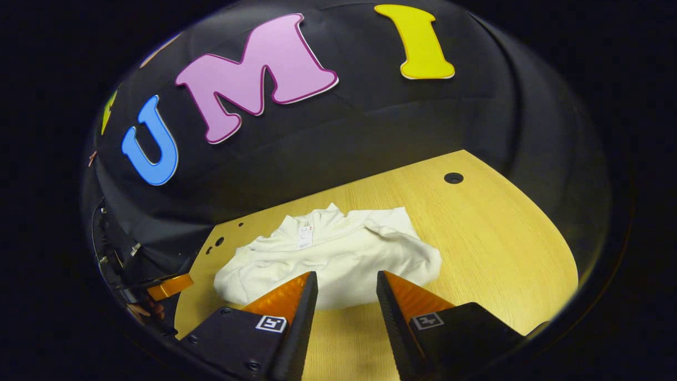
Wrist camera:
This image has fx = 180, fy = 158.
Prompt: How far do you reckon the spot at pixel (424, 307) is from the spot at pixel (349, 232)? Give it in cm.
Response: 31.7 cm.

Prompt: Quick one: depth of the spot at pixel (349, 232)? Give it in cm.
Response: 38.9 cm.

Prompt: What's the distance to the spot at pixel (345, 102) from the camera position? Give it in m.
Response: 0.371 m.

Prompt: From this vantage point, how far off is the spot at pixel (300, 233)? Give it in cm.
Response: 44.7 cm.

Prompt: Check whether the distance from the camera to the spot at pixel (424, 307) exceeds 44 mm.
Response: Yes.

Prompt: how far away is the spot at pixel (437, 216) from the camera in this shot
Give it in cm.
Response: 34.5 cm.

